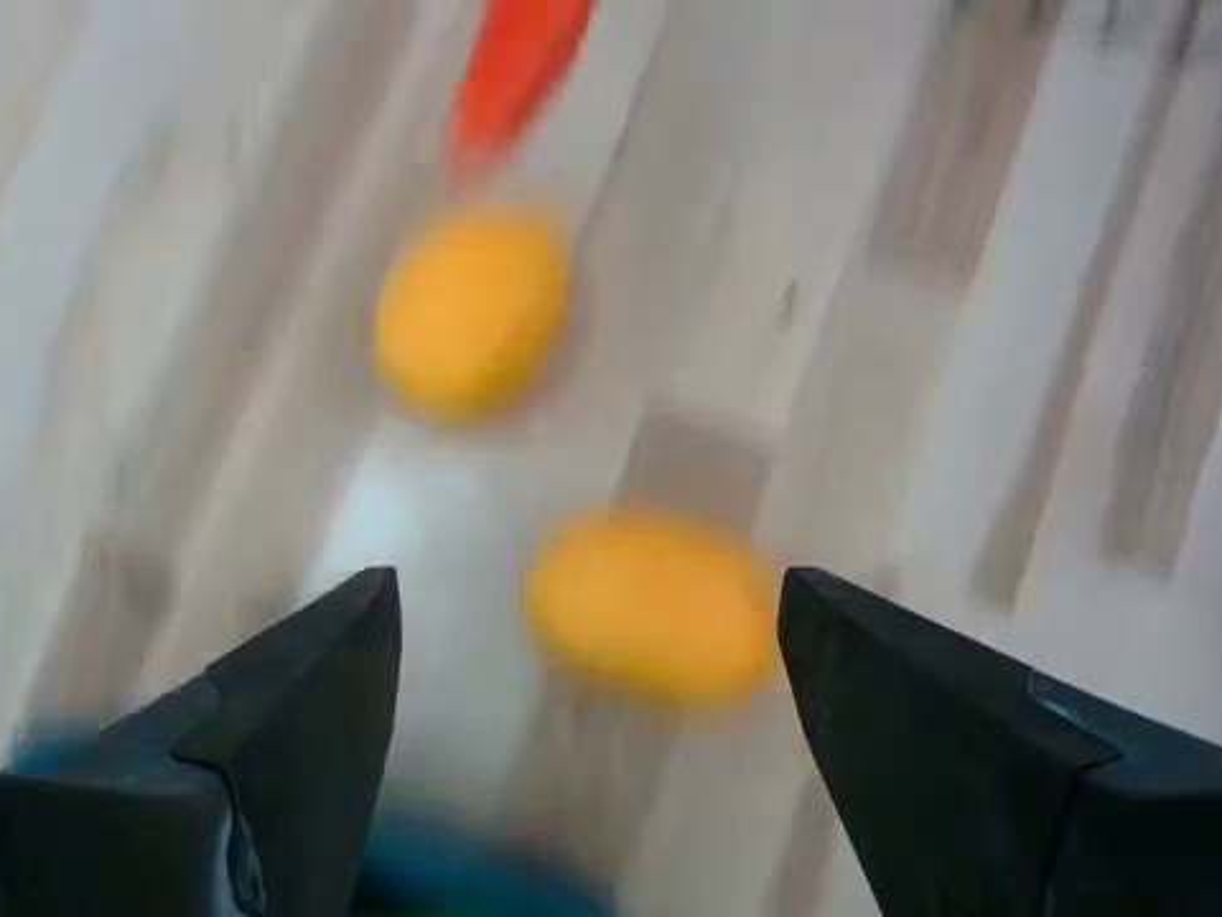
Operator: Planning a pinch grasp: is the lemon at (474,289) narrower than the 9.1 centimeters finger gap?
A: No
B: Yes
Robot: B: Yes
Operator: How far are the orange carrot at (520,85) and the lemon at (474,289) from each other?
A: 2.8 centimeters
B: 10.5 centimeters
C: 5.5 centimeters
D: 20.3 centimeters
Robot: B: 10.5 centimeters
Operator: Which one is less deep in the scene, the orange carrot or the lemon at (474,289)?
A: the orange carrot
B: the lemon
Robot: B: the lemon
